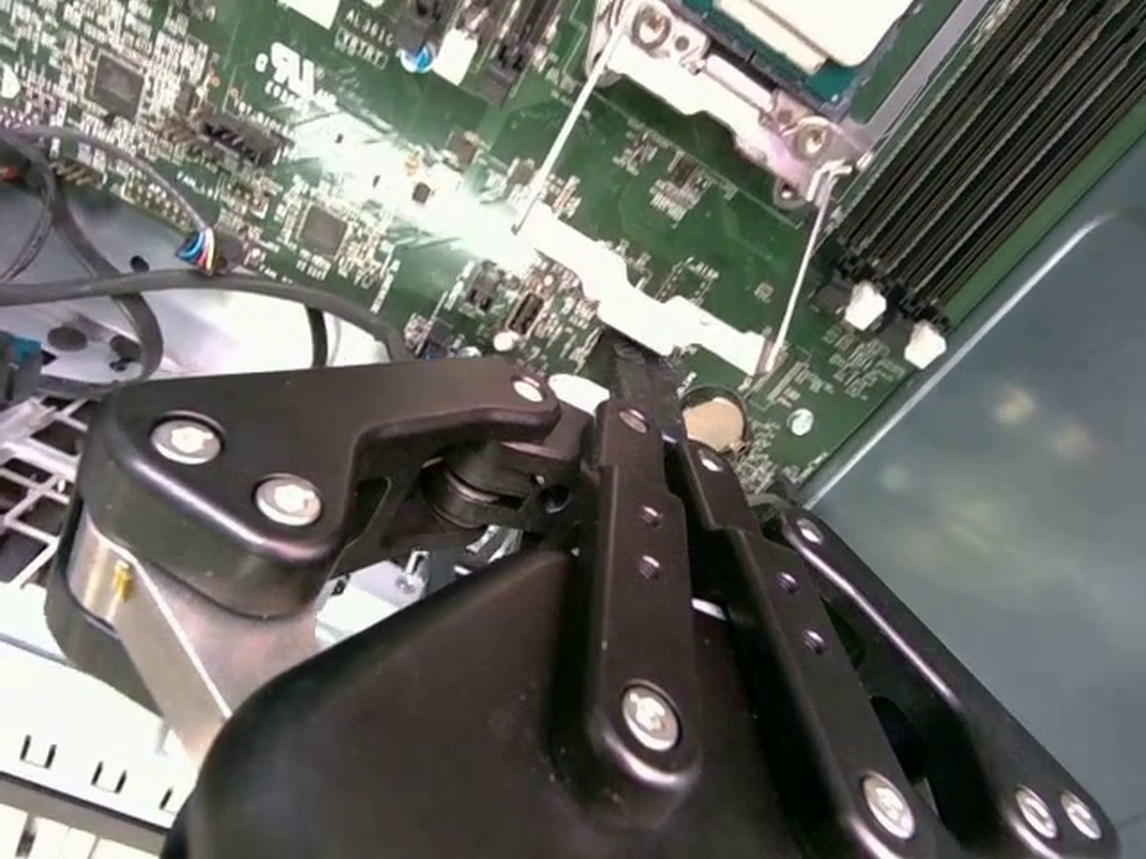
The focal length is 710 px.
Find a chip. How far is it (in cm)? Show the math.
Location: (117, 85)
Edges: (91, 79), (143, 94)
Size in the image = sqrt((143 - 91)**2 + (94 - 79)**2) = 54 px
Real size ~ 1.3 cm
Depth = focal length * real size / size in the image = 710 * 1.3 / 54 = 17.1 cm
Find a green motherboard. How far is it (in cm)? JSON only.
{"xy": [376, 179], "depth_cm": 18.5}
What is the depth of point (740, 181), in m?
0.18
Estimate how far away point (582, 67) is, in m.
0.17
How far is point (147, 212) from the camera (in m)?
0.19
